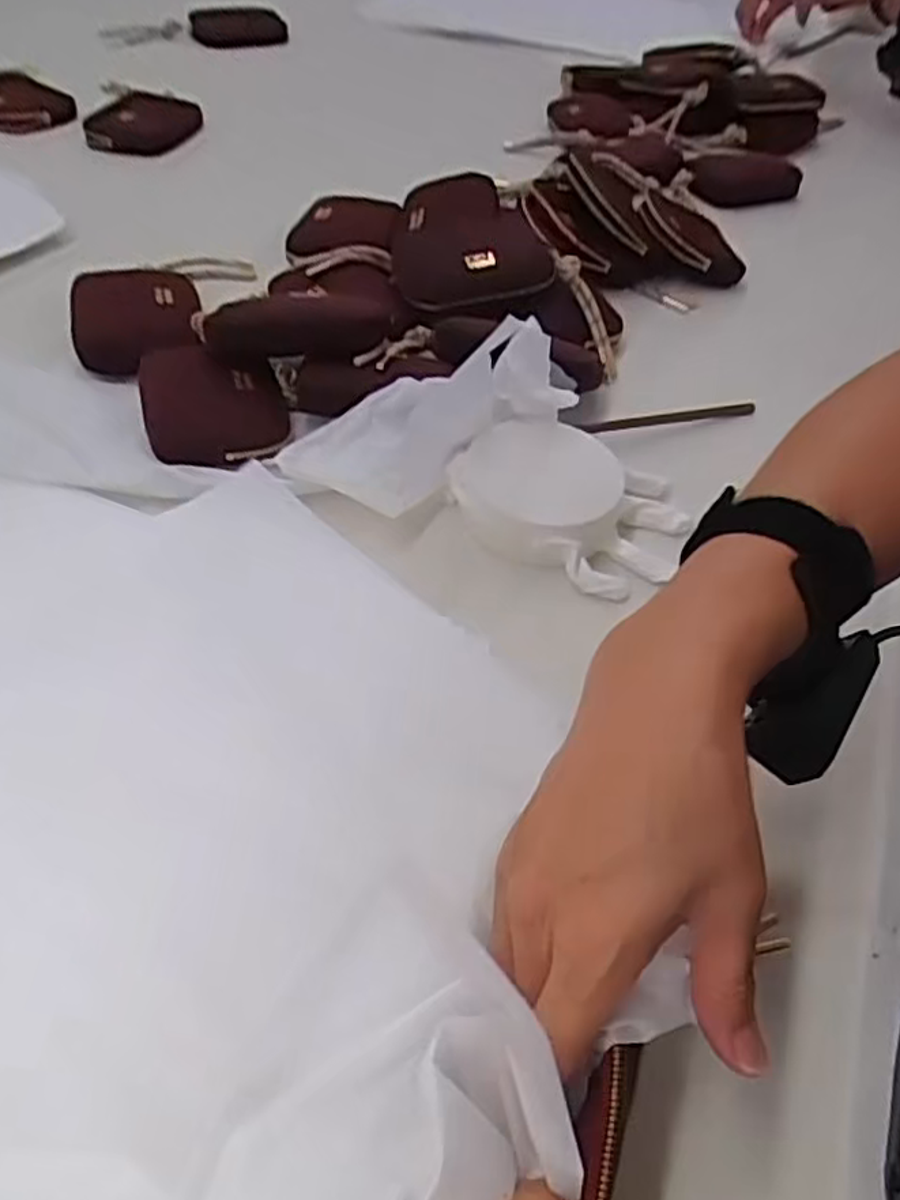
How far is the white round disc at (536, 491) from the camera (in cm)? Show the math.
Endpoints: (448, 488), (625, 488)
True span: about 10.6 cm
Apparent span = 625 - 448 = 177 px
Focal length: about 820 px
Distance from the camera = focal length * true span / apparent span = 820 * 10.6 / 177 = 49.1 cm
